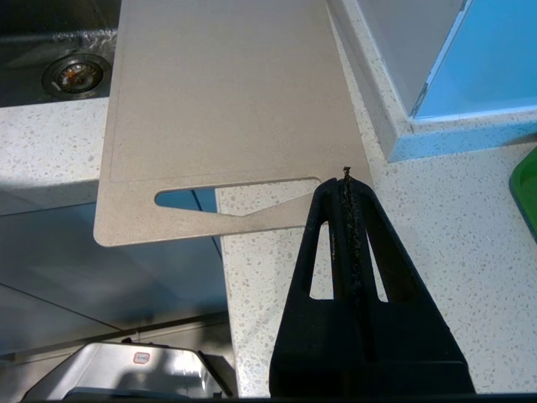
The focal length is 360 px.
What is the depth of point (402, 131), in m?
0.306
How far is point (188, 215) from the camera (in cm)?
29.6
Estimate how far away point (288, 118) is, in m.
0.346
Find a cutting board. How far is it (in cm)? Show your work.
Position in the image: (231, 112)
Edges: (107, 123), (356, 123)
Span in the image = 356 - 107 = 249 px
True span ≈ 23.4 cm
Depth = focal length · true span / span in the image = 360 · 23.4 / 249 = 33.8 cm
